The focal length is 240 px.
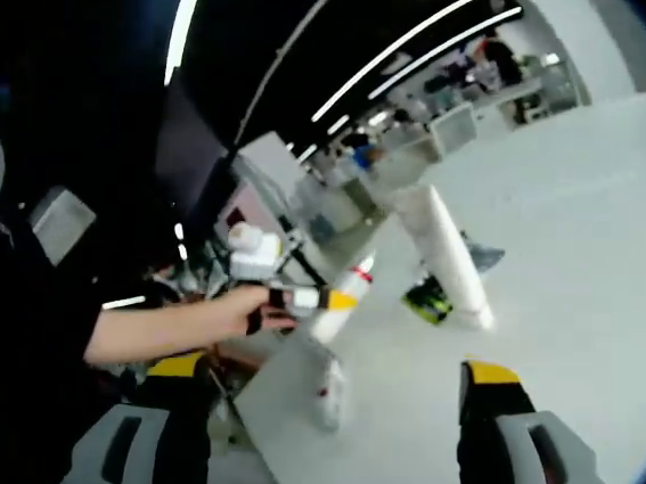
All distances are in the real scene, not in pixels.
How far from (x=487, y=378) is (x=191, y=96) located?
72.7cm

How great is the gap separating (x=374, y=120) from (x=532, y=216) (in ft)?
14.914

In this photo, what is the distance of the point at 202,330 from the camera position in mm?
266

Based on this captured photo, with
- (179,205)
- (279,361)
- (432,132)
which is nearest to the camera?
(279,361)

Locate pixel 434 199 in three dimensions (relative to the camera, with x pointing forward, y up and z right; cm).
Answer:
(18.2, 3.5, 9.1)

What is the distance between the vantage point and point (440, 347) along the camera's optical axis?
24.7 cm

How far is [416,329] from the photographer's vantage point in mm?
304

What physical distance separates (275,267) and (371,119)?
460.7 centimetres

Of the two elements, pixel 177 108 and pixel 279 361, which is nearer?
pixel 279 361

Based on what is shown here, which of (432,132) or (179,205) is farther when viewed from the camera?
(432,132)

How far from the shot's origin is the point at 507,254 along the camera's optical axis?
0.279 metres

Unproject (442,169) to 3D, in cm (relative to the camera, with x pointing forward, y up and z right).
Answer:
(85.7, 29.8, 47.6)

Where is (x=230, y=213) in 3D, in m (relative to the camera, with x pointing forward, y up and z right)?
(0.836, 0.105, -0.337)

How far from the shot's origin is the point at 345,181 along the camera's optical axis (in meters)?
3.344

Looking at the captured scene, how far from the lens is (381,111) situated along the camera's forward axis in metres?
4.089

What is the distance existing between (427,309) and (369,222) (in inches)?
135.70

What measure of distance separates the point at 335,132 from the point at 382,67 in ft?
5.551

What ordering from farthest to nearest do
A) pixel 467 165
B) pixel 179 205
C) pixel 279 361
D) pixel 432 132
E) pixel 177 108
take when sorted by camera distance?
pixel 432 132 > pixel 179 205 > pixel 467 165 > pixel 177 108 > pixel 279 361

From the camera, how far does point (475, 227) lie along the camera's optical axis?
0.396 m

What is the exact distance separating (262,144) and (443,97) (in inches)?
141.20

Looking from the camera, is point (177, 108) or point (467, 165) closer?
point (177, 108)

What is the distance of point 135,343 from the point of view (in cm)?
21.2

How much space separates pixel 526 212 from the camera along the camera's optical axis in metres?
0.307
